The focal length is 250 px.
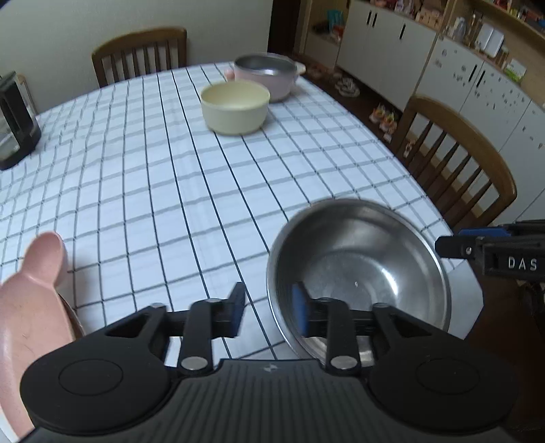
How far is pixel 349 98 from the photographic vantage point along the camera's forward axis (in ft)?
6.816

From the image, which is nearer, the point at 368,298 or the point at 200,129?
the point at 368,298

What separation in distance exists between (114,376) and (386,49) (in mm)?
2373

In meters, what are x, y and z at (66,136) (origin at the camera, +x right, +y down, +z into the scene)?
(-0.402, -0.181, 0.361)

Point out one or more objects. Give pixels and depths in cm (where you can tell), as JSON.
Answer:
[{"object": "checked tablecloth", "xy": [153, 190], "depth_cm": 30.6}, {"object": "steel bowl", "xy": [360, 272], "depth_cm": 24.7}, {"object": "black-framed glass container", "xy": [15, 123]}, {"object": "steel liner", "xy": [267, 73]}, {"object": "table", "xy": [153, 131], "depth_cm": 37.8}, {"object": "cream bowl", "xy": [235, 107]}]

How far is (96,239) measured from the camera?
25.8cm

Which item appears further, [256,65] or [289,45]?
[289,45]

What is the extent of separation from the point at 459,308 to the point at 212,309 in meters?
0.322

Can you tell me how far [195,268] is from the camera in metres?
0.255

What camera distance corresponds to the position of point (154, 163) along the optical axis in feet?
1.095

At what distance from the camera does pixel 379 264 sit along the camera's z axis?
247 mm

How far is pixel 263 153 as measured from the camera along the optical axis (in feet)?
1.198

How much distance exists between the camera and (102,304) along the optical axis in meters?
0.217

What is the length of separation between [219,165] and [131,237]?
154 millimetres

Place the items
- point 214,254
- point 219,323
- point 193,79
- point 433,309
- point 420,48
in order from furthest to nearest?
point 420,48 > point 193,79 > point 214,254 > point 433,309 > point 219,323

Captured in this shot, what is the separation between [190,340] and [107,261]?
23.7 centimetres

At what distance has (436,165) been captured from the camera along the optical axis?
1612mm

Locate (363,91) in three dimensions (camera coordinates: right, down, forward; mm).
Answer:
(926, -1344, 2136)
